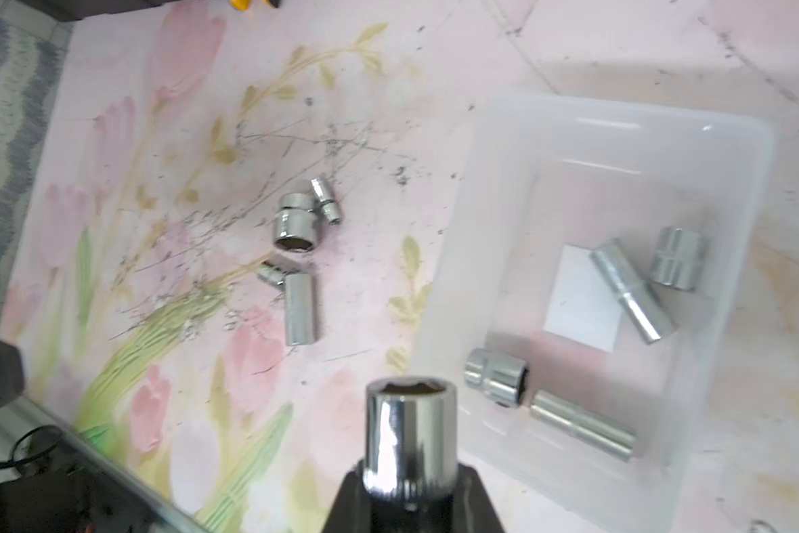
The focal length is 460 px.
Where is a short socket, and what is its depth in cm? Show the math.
Position in the image: (296, 220)
Endpoints: (295, 192), (295, 250)
Size in the image = 250 - 192 = 58 px
Actual size ≈ 3.9 cm
Distance = focal length × actual size / size in the image = 460 × 3.9 / 58 = 30.9 cm
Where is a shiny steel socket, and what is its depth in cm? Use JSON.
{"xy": [630, 288], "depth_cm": 21.8}
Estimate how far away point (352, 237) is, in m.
0.323
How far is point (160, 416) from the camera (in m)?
0.391
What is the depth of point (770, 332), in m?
0.204
